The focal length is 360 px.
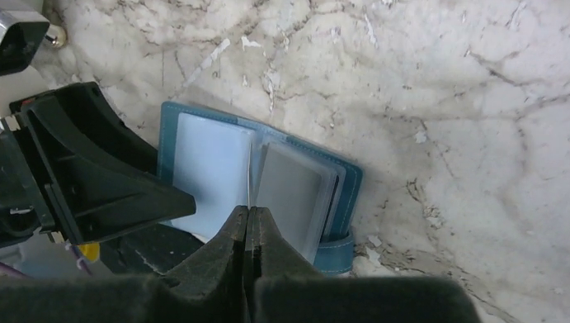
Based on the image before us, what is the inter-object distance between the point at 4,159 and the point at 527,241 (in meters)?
0.309

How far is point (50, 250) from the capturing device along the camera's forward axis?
21.97 inches

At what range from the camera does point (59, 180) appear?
224 millimetres

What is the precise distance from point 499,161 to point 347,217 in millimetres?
86

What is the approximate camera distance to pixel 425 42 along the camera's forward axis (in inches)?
7.16

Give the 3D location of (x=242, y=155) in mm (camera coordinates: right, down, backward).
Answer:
(-30, -4, -252)

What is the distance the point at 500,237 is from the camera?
177 millimetres

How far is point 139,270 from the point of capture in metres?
0.391

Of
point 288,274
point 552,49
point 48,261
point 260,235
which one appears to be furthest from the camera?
point 48,261

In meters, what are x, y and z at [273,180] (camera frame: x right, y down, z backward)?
(-0.008, 0.013, -0.239)

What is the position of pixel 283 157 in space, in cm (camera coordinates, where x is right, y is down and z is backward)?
(-0.1, -0.3, -23.2)

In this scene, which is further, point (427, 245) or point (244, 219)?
point (427, 245)

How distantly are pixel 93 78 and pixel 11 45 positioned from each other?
17.9 cm

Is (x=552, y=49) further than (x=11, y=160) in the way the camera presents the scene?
No

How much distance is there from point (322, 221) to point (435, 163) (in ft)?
0.238

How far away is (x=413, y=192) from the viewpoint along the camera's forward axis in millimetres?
198

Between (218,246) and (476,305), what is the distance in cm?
15.9

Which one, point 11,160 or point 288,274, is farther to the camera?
point 11,160

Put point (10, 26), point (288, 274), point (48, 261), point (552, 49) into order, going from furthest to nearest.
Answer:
point (48, 261)
point (10, 26)
point (552, 49)
point (288, 274)

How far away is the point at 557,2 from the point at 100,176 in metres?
0.261

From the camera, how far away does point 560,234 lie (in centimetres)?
16.3

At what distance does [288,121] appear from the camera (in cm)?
23.9

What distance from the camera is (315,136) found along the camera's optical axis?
9.02 inches
